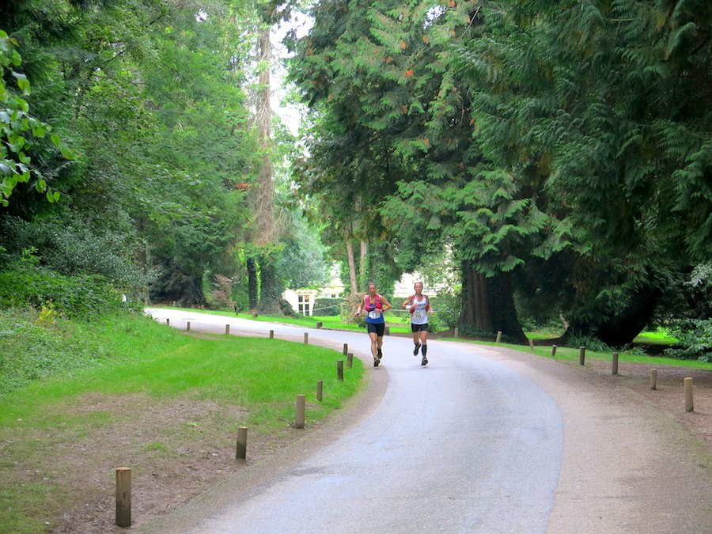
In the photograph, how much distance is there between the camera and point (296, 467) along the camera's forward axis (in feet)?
30.2

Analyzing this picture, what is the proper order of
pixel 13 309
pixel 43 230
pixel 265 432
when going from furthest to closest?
pixel 43 230 → pixel 13 309 → pixel 265 432

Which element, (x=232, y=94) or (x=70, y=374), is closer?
(x=70, y=374)

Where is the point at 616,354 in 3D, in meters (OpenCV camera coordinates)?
(6.25, 2.11, 17.81)

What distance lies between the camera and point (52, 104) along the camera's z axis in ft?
44.3

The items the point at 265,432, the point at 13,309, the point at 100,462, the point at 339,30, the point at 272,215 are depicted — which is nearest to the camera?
the point at 100,462

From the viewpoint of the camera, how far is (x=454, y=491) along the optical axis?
7.91 meters

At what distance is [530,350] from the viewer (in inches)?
971

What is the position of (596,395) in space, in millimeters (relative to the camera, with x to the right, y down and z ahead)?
(4736, 2544, 14648)

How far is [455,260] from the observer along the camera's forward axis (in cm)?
3622

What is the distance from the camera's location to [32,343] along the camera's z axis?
15641 mm

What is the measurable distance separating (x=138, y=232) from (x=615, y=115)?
2418 centimetres

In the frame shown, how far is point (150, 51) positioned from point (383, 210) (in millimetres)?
9602

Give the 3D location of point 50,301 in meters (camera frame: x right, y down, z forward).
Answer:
(-8.13, 0.90, 19.73)

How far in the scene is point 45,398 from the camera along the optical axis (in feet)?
39.6

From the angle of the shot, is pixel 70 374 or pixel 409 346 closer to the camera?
pixel 70 374

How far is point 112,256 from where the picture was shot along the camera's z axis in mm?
25609

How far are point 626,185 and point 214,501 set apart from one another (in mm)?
9072

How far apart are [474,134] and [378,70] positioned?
8.87 metres

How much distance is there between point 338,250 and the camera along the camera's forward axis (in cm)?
5378

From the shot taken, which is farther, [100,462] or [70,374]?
[70,374]

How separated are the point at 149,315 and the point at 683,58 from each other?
20194 millimetres

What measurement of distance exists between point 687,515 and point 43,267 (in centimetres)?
2019
